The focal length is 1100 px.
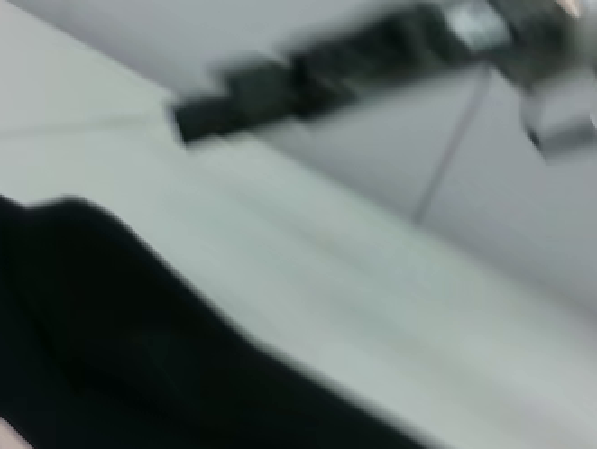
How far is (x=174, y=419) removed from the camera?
43.9 cm

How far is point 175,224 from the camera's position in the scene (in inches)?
25.95

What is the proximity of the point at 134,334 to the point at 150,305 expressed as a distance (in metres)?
0.032

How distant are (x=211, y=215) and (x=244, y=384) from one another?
23.1 cm

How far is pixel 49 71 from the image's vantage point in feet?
2.738

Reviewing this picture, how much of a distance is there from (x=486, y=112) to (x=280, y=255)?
262mm

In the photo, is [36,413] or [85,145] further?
[85,145]

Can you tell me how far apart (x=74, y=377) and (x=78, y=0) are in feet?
1.972

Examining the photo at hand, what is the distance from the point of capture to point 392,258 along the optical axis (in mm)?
792

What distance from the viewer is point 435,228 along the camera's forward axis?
0.905m

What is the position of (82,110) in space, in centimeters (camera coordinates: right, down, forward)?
(-15.5, -8.2, 78.0)

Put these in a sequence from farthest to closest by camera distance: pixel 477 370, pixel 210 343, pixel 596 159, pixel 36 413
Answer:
pixel 596 159
pixel 477 370
pixel 210 343
pixel 36 413

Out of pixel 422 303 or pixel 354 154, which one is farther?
pixel 354 154

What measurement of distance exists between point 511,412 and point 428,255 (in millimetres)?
236

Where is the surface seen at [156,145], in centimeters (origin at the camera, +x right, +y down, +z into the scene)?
(-10.2, -5.7, 78.5)

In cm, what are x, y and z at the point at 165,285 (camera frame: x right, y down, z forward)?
(-6.6, 3.0, 54.0)

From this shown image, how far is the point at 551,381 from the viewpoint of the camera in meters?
0.699

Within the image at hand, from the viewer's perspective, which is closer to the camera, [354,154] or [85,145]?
[85,145]

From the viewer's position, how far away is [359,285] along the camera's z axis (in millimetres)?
706

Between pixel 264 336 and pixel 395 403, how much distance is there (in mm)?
75

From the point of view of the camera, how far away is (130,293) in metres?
0.518

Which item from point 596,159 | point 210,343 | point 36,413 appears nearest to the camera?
point 36,413

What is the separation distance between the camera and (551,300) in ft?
2.862
